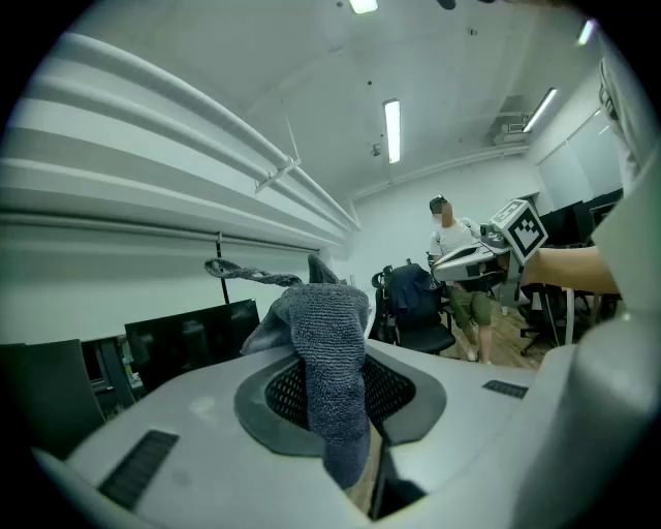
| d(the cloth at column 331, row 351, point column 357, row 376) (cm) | 2 |
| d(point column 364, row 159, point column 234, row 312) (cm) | 295 |
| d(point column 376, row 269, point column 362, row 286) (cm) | 46 |
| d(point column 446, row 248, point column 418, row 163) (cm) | 245 |
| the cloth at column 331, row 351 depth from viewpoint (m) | 0.07 |
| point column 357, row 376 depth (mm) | 64 |
